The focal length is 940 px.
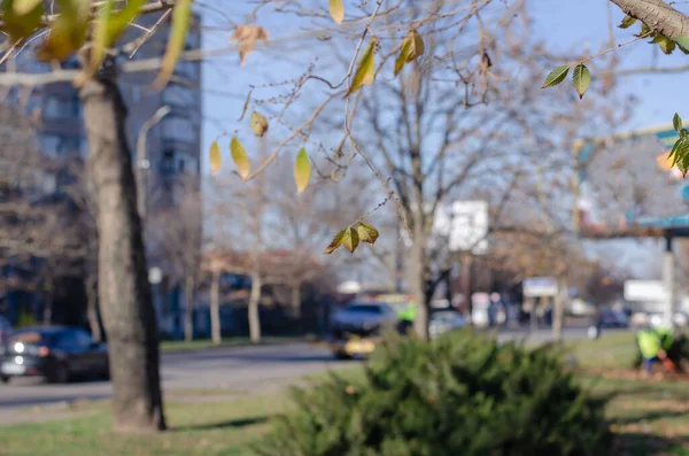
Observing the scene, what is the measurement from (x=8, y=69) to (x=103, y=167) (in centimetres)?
170

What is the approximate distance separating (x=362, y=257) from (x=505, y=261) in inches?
239

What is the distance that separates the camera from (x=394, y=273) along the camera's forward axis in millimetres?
15133

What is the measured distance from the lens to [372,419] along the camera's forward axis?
6617 mm

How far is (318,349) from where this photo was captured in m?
35.2

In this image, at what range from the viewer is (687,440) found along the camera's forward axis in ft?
32.7

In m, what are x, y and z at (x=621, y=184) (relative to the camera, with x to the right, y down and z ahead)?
(4.36, -0.69, 14.75)

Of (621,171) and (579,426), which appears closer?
(579,426)

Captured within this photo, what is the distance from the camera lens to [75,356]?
21766mm

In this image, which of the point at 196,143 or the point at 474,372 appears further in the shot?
the point at 196,143

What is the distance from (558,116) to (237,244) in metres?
28.9

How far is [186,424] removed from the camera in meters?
11.8

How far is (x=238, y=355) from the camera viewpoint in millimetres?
33000

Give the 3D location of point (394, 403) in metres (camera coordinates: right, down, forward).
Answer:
(0.36, 1.28, 6.84)

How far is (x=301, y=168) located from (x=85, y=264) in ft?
130

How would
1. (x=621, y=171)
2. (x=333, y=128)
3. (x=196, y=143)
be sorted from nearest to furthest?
(x=333, y=128), (x=621, y=171), (x=196, y=143)

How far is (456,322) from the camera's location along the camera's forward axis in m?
37.1

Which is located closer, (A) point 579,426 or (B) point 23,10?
(B) point 23,10

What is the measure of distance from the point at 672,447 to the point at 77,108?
42165mm

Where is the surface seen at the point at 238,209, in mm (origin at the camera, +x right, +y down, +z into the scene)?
(-4292, -742, 37906)

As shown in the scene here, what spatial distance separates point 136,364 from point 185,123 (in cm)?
4113

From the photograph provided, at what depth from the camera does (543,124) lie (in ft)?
43.3

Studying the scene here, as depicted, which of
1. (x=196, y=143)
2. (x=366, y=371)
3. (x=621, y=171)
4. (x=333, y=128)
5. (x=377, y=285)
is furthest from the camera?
(x=377, y=285)
